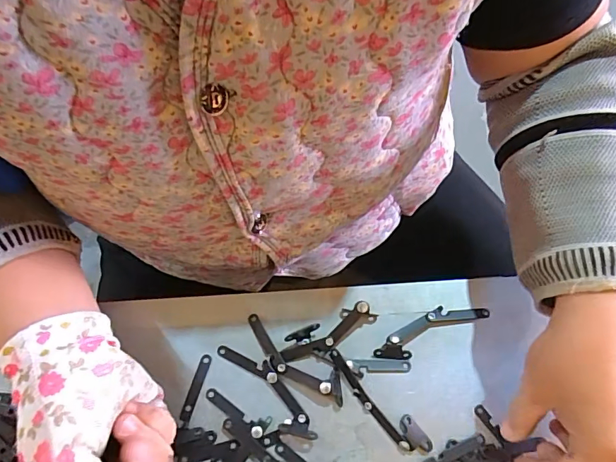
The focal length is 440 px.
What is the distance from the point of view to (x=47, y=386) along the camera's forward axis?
0.245 metres

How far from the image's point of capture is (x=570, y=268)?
270mm

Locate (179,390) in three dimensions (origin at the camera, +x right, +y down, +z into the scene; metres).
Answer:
(-0.099, 0.123, 0.339)

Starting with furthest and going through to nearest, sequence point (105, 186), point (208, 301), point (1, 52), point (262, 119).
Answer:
point (208, 301)
point (105, 186)
point (262, 119)
point (1, 52)

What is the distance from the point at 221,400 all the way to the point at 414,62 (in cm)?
27.2

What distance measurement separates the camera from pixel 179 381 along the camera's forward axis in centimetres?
34.3

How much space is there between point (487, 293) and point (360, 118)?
0.642 ft

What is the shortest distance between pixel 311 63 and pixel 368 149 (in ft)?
0.269

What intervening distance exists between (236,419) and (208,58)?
0.254 m

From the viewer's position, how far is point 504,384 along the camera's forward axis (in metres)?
0.339

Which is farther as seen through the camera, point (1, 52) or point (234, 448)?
point (234, 448)

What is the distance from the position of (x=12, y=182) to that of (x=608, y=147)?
40.5cm

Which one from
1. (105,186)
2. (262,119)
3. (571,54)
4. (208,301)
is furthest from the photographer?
(208,301)

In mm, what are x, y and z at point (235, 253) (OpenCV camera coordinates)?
(-58, 18, 352)

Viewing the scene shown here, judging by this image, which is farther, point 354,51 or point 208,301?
point 208,301

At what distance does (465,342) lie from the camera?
1.144ft

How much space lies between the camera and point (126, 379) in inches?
10.69

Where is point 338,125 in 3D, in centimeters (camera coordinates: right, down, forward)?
(1.8, -6.1, 25.5)

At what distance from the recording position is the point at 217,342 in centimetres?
35.2

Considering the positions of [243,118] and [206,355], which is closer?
[243,118]

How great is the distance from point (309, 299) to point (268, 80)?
0.193 m

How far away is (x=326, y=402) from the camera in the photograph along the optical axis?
0.333 meters

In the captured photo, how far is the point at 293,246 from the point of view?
347 mm
